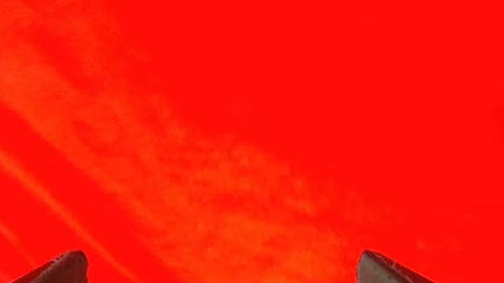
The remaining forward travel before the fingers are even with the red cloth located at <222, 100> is 7cm.
